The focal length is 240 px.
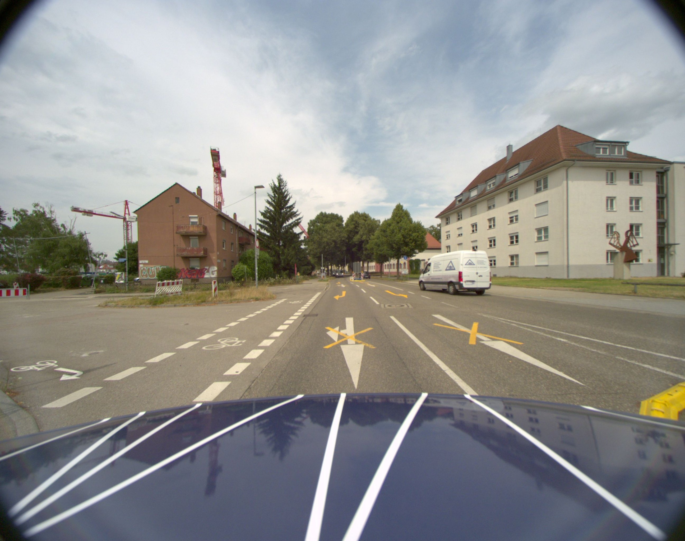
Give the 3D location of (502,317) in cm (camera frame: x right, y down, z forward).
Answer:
(533, 147, 806)

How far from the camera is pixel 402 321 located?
7739mm

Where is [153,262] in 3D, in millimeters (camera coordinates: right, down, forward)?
(-23882, -1386, 30229)

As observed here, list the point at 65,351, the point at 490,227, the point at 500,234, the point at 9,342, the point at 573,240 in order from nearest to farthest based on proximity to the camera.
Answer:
the point at 65,351
the point at 9,342
the point at 573,240
the point at 500,234
the point at 490,227

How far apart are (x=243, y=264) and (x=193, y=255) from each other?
5790mm

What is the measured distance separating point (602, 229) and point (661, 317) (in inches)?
929

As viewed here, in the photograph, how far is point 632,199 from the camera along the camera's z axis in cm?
2485

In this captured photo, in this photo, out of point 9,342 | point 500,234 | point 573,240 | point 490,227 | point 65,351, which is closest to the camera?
point 65,351

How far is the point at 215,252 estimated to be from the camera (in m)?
31.1

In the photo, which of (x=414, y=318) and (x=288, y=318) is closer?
(x=414, y=318)

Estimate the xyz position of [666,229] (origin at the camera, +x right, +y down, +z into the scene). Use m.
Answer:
(34.67, -4.63, 25.83)

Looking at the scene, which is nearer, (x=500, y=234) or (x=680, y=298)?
(x=680, y=298)

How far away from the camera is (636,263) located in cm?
2480

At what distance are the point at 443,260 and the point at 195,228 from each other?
1152 inches

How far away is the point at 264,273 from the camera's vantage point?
116ft

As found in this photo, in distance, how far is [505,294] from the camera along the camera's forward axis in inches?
594

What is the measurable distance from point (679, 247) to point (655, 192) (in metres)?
6.53

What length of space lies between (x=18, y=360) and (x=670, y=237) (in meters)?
46.8

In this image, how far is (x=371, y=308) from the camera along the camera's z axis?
409 inches

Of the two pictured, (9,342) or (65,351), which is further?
(9,342)

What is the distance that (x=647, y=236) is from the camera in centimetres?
2492

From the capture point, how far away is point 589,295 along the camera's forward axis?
1299cm

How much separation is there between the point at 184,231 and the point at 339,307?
27.5 m
